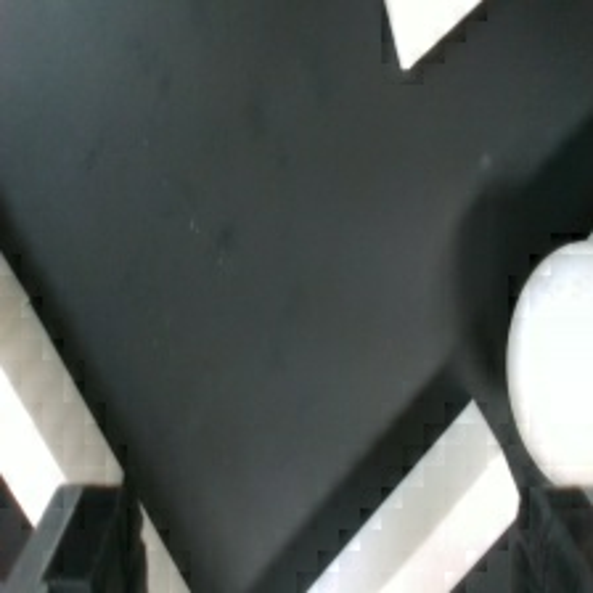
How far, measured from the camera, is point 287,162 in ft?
0.621

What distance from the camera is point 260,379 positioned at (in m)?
0.206

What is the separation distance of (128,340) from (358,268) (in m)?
0.111

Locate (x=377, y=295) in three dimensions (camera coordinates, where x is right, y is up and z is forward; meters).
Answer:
(0.037, -0.001, 0.201)

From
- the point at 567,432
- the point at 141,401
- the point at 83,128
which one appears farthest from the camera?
the point at 141,401

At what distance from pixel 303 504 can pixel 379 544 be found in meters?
0.040

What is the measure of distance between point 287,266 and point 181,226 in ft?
0.163

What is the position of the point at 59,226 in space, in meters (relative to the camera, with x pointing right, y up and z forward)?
(-0.109, 0.017, 0.190)

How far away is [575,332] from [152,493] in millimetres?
194

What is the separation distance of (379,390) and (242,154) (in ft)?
0.306

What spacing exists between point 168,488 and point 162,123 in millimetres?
102

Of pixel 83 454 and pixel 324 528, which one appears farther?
pixel 324 528

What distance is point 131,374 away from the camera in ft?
0.664

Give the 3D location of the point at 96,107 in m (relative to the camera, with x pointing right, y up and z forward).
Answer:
(-0.089, 0.045, 0.182)

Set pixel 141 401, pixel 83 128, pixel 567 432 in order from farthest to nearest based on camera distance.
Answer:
pixel 141 401
pixel 83 128
pixel 567 432

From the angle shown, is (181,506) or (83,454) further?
(181,506)

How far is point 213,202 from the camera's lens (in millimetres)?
191

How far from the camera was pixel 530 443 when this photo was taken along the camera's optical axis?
17.5cm

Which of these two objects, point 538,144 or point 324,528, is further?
point 324,528

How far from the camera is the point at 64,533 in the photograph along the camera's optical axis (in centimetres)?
7.0

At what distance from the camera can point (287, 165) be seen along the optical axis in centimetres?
19.0

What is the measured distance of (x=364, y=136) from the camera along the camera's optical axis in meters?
0.189

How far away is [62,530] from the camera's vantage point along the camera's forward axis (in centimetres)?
7.0
